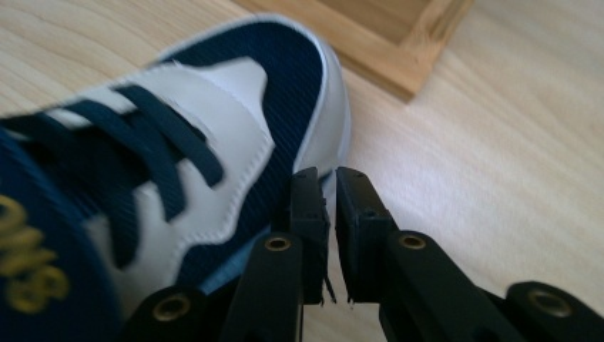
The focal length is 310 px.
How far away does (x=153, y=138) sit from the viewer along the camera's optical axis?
7.7 centimetres

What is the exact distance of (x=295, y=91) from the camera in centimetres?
9.9

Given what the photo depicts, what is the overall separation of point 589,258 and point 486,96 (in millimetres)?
91

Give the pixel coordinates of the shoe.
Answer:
[177, 164]

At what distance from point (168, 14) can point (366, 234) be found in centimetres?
16.8

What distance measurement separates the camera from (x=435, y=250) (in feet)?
0.22

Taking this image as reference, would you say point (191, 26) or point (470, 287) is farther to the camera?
point (191, 26)

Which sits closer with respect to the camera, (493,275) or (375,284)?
(375,284)

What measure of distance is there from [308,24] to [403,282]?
146 mm

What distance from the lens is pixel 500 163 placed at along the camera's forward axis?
0.15 m

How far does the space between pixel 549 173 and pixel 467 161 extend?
42 mm

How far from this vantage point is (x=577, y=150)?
16.0 centimetres

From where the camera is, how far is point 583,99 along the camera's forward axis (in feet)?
0.56

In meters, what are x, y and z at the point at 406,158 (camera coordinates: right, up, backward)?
(0.052, 0.006, -0.153)

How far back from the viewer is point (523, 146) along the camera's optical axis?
159 mm

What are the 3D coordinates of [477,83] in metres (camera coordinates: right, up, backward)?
(0.097, 0.048, -0.169)

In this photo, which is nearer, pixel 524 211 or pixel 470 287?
pixel 470 287

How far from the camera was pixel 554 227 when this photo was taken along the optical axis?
0.15 metres
